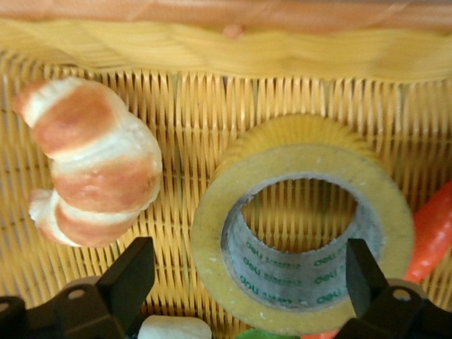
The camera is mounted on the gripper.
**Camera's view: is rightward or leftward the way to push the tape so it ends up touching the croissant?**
leftward

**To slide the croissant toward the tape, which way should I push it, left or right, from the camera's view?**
right

